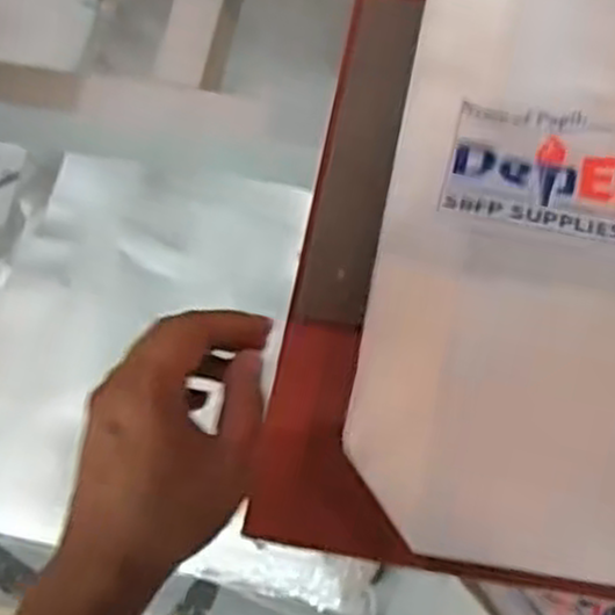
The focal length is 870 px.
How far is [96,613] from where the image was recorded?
0.39 metres

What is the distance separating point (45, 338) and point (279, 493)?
0.54 m

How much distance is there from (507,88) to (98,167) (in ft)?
1.90

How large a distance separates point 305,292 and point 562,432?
0.599 feet

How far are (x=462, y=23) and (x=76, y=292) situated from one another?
1.881 ft

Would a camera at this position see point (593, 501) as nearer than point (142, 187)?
Yes

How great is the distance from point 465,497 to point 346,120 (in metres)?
0.26

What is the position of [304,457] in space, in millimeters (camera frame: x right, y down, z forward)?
(0, 93, 537)

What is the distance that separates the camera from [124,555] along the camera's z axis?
39.1 cm

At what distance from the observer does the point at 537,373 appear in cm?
49.2

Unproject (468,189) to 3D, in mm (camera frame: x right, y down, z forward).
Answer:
(97, -70, 513)

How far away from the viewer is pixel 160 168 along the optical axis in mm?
998

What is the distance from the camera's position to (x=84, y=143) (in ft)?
3.34

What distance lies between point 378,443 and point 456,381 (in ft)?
0.19

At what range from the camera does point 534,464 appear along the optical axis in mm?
486

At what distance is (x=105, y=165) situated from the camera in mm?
1011

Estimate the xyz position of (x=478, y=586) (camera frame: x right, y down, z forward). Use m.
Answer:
(0.172, 0.281, 0.843)

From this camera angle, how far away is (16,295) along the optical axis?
1025 mm

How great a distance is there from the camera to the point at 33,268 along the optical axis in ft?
3.32
